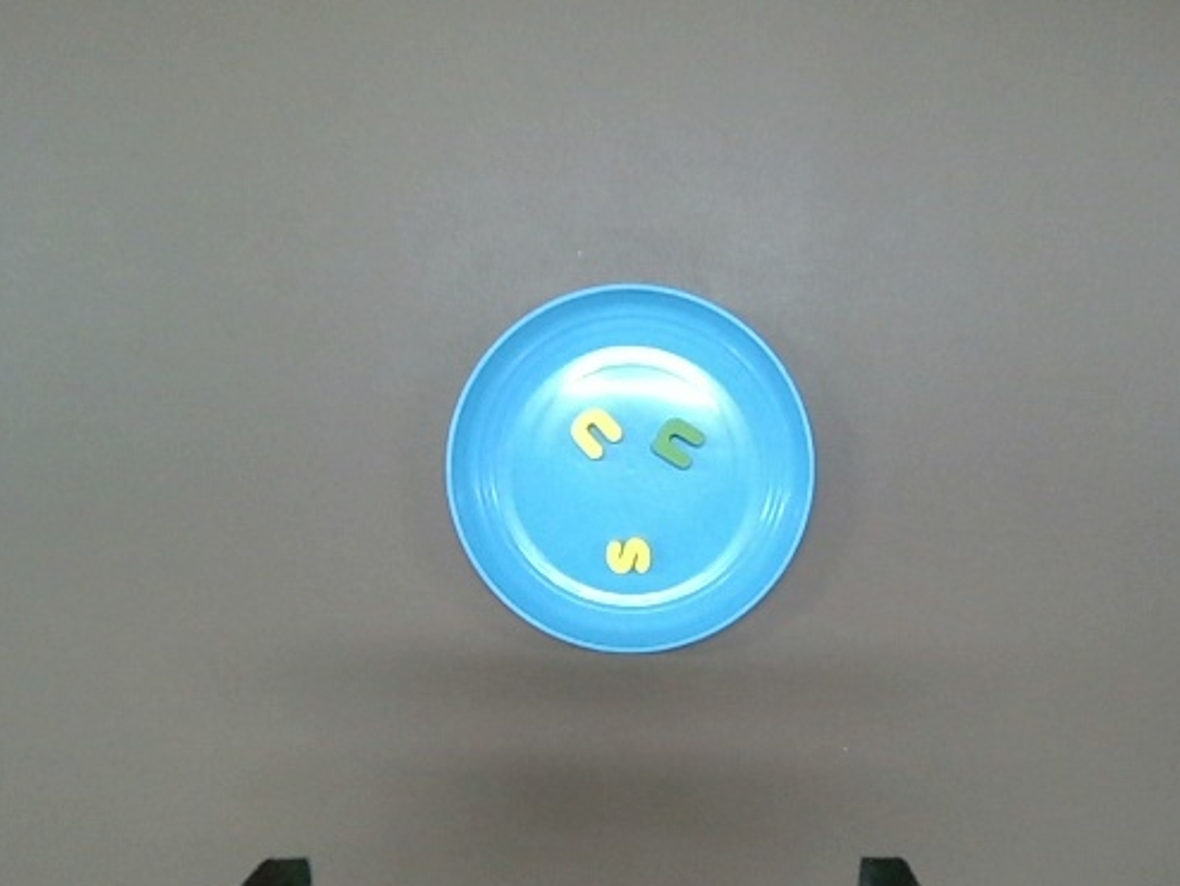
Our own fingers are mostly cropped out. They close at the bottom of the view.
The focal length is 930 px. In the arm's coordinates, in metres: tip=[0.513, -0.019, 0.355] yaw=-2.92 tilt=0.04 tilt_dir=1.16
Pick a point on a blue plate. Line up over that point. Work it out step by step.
Blue plate: at (631, 452)
Spot straight below the gripper: (645, 563)
Offset right in the picture ≈ -0.007 m
Offset up in the picture ≈ 0.062 m
Picture right, in the arm's axes = (cos(yaw), sin(yaw)) = (cos(-2.92), sin(-2.92)) = (-0.976, -0.220)
Picture up, in the arm's axes = (-sin(yaw), cos(yaw)) = (0.220, -0.976)
Move = offset right × picture right + offset up × picture up = -0.007 × (-0.976, -0.220) + 0.062 × (0.220, -0.976) = (0.020, -0.059) m
New position = tip + move = (0.513, -0.019) + (0.020, -0.059) = (0.533, -0.078) m
Distance to move = √(0.020² + (-0.059)²) = 0.062 m
Lined up before the move (within 0.02 m)? 0.062 ≥ 0.02, so no
